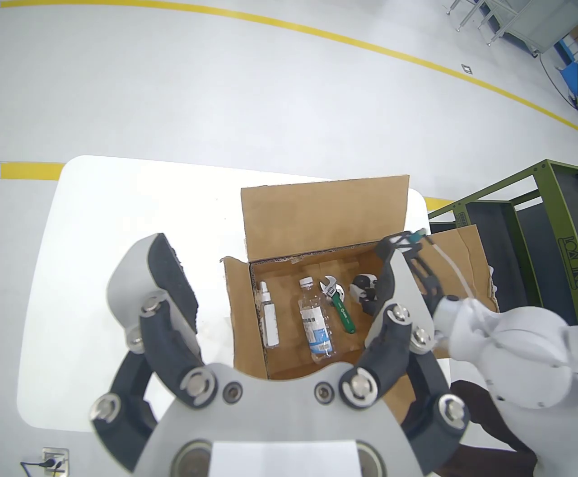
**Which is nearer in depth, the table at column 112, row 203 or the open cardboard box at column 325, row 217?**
The open cardboard box is closest.

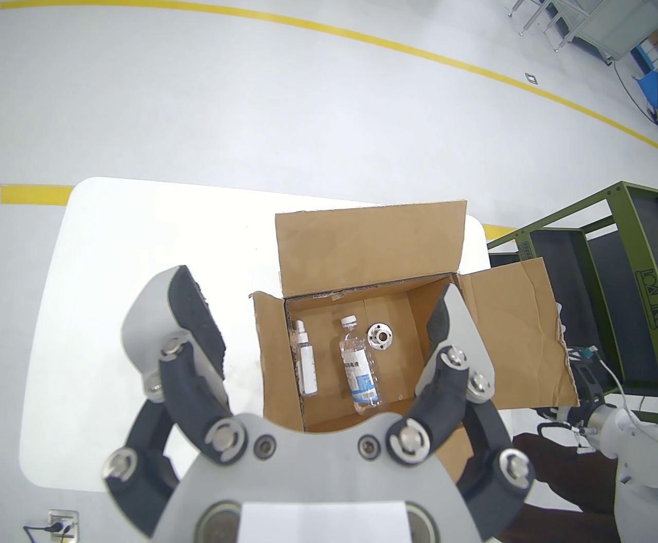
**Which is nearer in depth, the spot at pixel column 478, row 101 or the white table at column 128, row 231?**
The white table at column 128, row 231 is closest.

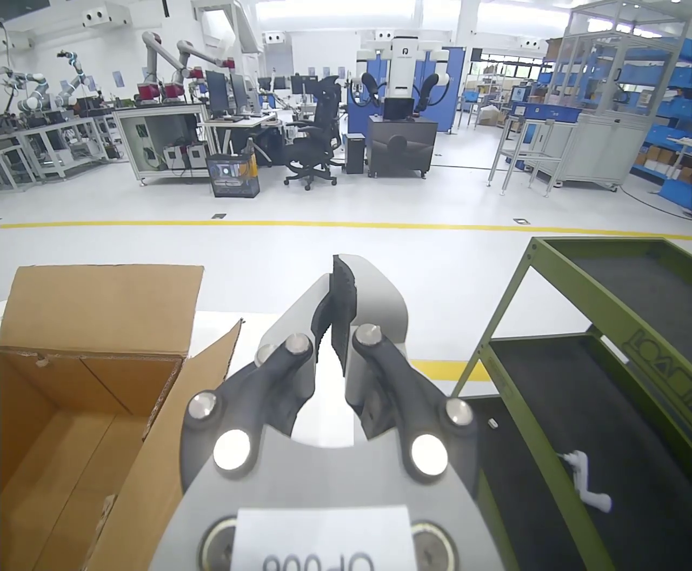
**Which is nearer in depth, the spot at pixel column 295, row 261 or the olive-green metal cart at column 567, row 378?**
The olive-green metal cart at column 567, row 378 is closest.

